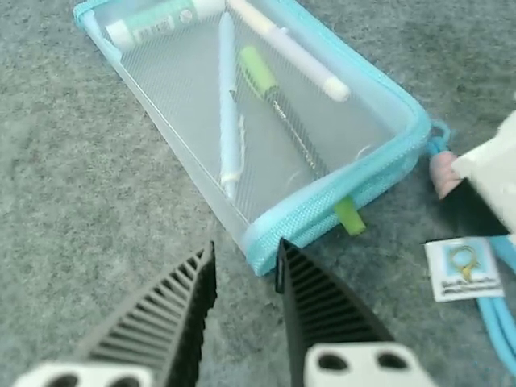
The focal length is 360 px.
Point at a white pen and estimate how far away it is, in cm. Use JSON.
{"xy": [316, 72], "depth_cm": 20.9}
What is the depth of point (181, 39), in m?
0.229
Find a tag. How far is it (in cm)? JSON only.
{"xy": [463, 265], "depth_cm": 16.8}
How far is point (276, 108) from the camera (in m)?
0.209
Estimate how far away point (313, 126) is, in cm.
20.2
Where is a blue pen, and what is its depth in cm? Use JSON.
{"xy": [231, 155], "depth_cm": 19.5}
